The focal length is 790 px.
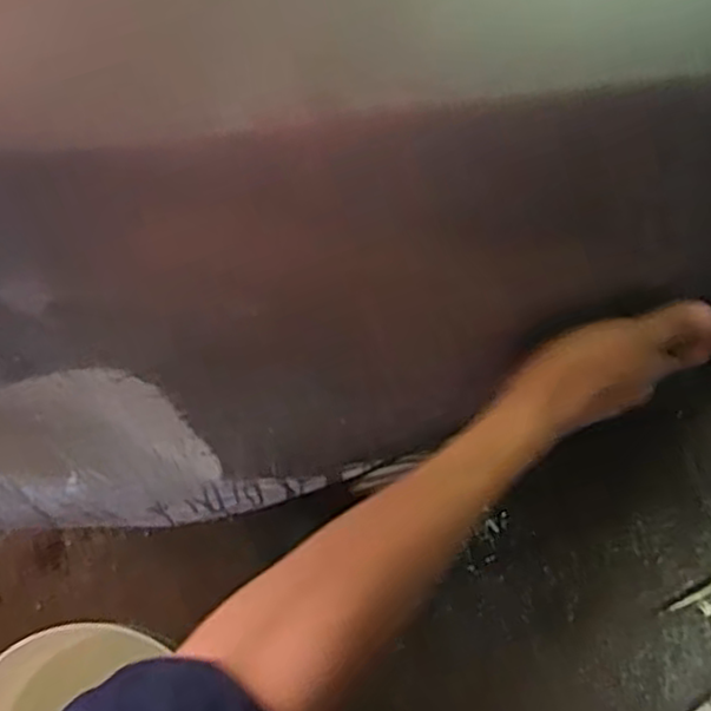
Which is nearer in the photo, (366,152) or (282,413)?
(366,152)

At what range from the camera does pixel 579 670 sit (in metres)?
1.139

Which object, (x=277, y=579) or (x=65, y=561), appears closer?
(x=277, y=579)

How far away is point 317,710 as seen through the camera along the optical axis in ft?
1.178

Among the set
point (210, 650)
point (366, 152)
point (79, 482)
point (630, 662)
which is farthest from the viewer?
point (630, 662)

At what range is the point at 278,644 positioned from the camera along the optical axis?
377 millimetres

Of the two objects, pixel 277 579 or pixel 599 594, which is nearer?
pixel 277 579

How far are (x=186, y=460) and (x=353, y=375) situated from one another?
148 millimetres

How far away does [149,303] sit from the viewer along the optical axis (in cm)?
43.2

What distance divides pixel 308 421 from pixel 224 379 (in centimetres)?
7.5

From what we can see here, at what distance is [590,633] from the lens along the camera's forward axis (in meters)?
1.176

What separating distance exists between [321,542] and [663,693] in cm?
97.5

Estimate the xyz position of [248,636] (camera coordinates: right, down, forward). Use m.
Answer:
(-0.052, 0.138, 0.384)

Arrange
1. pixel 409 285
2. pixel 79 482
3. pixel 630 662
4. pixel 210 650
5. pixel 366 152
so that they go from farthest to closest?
pixel 630 662 > pixel 79 482 > pixel 409 285 > pixel 366 152 > pixel 210 650

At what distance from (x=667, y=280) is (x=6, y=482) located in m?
0.459

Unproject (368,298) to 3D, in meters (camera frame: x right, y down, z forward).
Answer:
(0.008, -0.034, 0.478)

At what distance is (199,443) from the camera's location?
1.782ft

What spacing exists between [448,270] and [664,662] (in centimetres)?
96.4

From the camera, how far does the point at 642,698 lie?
116.1 cm

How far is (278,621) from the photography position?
0.386 m

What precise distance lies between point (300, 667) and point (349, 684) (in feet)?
0.083

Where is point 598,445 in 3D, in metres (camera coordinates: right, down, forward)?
(0.398, 0.147, 1.283)

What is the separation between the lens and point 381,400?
0.522 m
